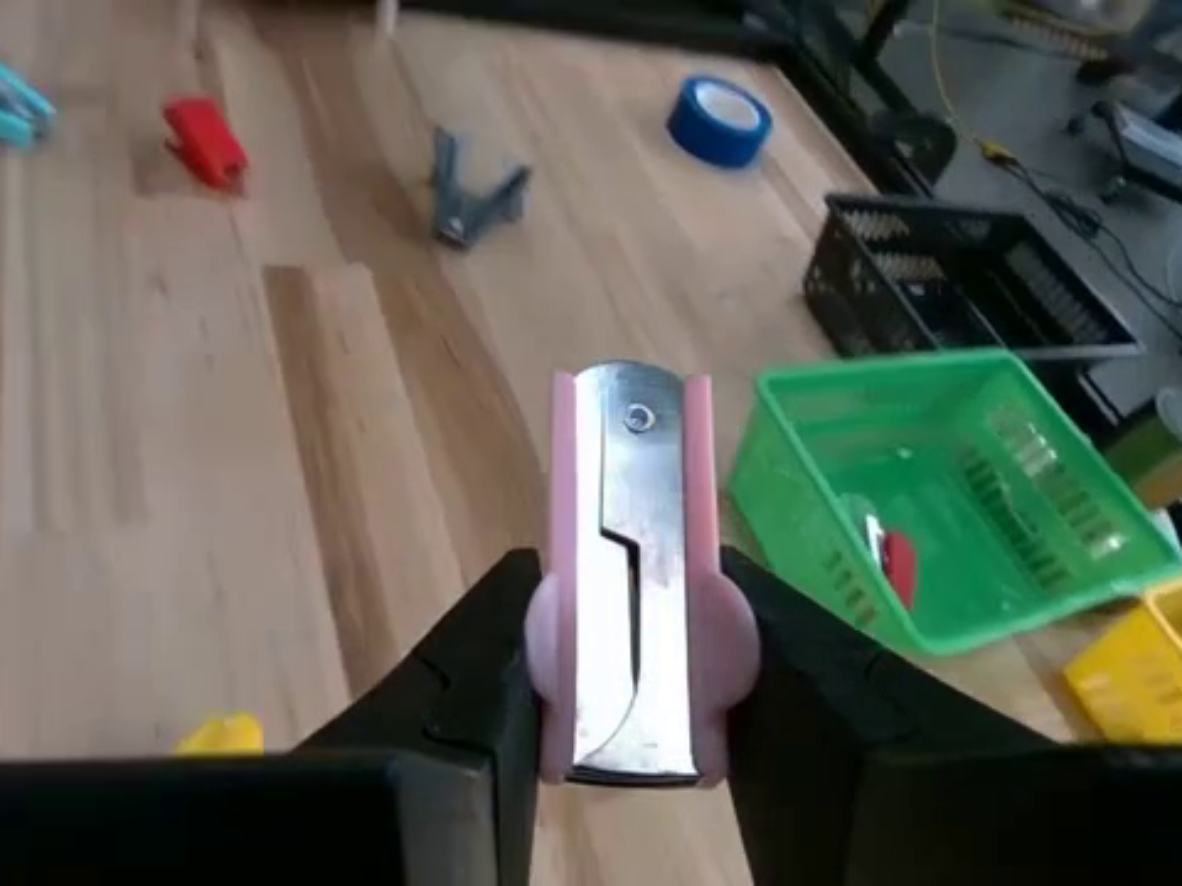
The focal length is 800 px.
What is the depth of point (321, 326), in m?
0.314
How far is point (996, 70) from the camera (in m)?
3.521
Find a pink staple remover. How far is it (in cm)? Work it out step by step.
Pixel: (634, 527)
Edge pixels: (611, 784), (636, 366)
Apparent size = sqrt((636 - 611)^2 + (784 - 366)^2) = 419 px
Real size ≈ 5.0 cm
Distance = focal length * real size / apparent size = 800 * 5.0 / 419 = 9.5 cm
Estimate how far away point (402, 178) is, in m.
0.386
